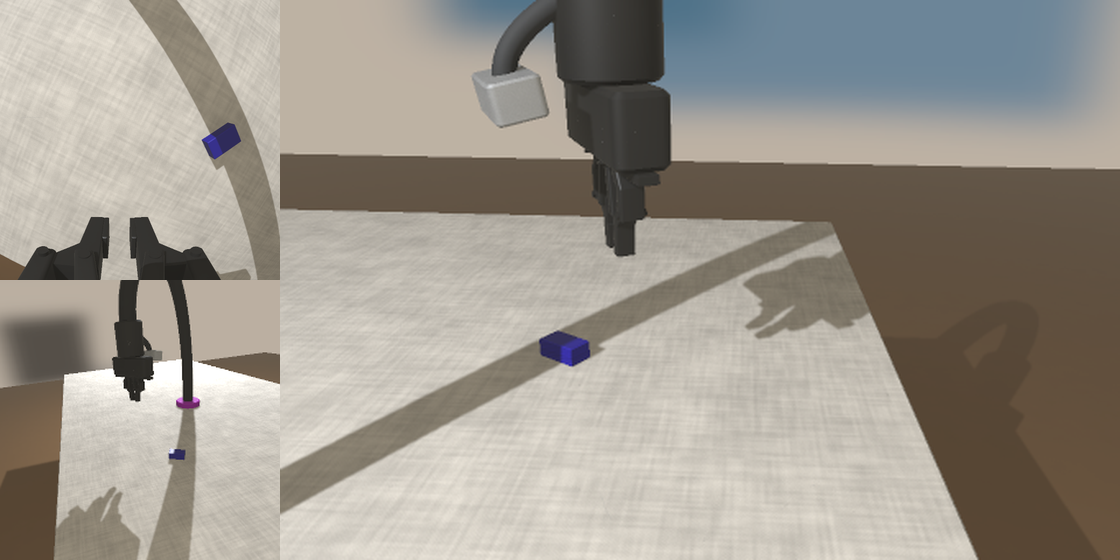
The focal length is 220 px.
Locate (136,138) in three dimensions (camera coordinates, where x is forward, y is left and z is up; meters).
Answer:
(0.224, 0.004, 0.002)

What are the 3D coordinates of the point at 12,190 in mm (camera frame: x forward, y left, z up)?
(218, 150, -60)

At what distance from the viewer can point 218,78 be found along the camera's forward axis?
0.223 meters

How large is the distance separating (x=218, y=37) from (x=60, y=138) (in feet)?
0.674

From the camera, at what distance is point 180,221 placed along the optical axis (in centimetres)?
25.3

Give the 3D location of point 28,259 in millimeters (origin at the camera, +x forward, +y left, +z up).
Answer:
(239, 152, -168)

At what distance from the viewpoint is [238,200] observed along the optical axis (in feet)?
0.849

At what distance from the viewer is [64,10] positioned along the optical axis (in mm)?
187

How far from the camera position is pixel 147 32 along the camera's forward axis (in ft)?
0.669

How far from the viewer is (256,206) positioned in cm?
26.7

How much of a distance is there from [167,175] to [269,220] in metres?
0.196

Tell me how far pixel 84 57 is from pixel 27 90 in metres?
0.070

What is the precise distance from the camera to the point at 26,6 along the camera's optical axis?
17.9 cm

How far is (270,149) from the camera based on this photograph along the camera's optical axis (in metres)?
0.251

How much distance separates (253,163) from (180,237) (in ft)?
0.439

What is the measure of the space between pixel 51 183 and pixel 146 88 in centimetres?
14.6

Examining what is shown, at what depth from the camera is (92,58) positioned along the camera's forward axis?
0.663 ft
